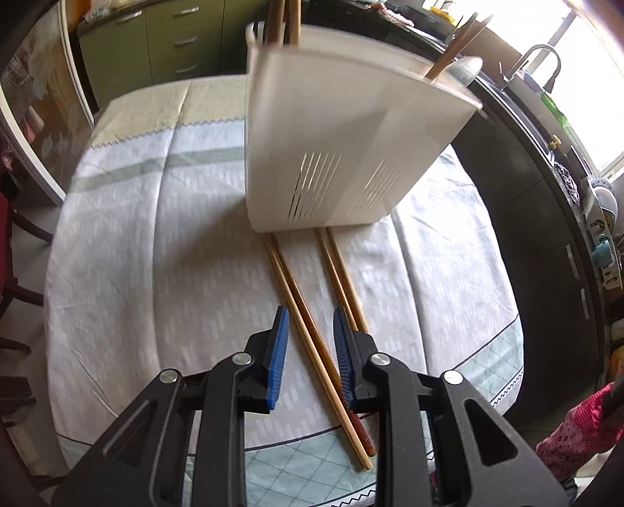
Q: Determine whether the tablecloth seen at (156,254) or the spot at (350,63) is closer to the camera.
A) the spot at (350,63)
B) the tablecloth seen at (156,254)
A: A
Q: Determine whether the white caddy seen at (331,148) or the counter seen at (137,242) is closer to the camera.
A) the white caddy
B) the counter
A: A
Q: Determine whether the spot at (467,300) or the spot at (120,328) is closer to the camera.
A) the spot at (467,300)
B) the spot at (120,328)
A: B
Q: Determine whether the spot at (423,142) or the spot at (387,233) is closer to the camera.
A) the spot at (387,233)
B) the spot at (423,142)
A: B
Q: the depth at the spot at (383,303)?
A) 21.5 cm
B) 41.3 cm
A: A
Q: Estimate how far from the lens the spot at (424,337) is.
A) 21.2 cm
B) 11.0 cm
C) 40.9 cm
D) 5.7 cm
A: A
